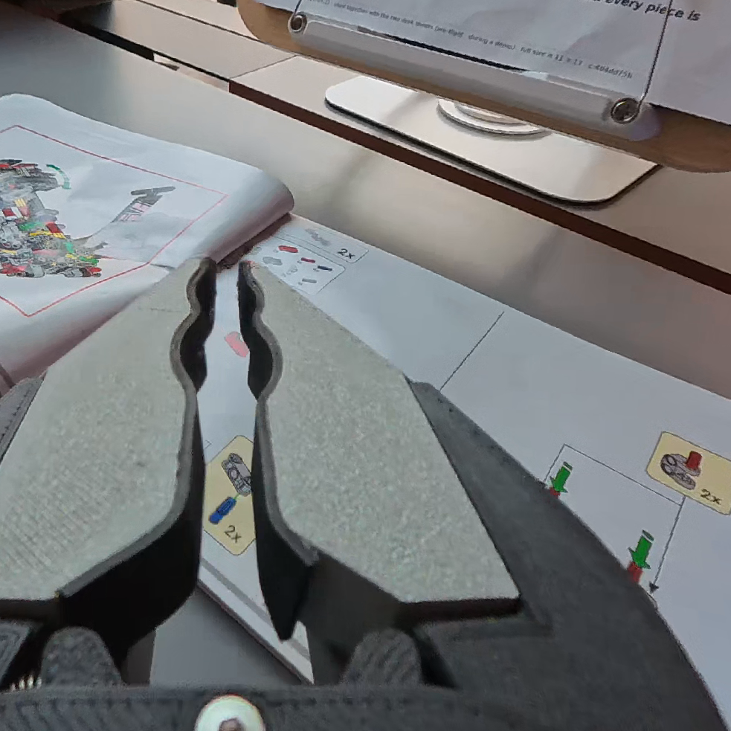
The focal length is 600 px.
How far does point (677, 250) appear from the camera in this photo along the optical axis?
1.216ft

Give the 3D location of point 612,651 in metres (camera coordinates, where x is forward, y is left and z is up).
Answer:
(0.069, -0.023, -0.028)

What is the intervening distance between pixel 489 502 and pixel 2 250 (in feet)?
0.86

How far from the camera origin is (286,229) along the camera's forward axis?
1.062 ft

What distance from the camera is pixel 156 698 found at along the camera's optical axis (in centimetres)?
5.1

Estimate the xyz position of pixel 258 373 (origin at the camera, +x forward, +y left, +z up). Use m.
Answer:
(0.107, 0.021, -0.001)

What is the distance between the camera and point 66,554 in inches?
2.51

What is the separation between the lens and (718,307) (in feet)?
1.11

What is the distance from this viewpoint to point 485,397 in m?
0.26

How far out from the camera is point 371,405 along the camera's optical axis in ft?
0.31

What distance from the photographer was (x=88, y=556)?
6.4cm

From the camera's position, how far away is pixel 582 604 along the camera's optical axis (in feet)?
0.24

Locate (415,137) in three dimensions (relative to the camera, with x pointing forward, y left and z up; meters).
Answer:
(0.426, -0.029, 0.160)
